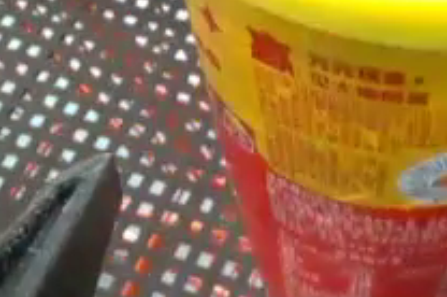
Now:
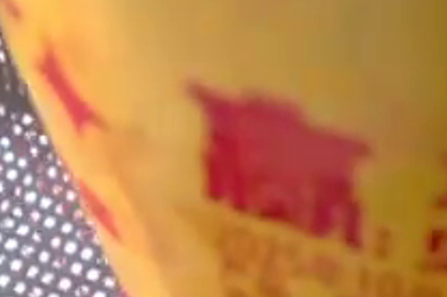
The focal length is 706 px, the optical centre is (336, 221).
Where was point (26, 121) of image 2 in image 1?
out of view
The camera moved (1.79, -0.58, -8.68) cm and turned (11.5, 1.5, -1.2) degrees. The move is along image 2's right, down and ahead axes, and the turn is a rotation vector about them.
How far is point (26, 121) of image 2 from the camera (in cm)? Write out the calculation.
Match in image 1: out of view, so can't triangulate
Depth ≈ 43.7 cm
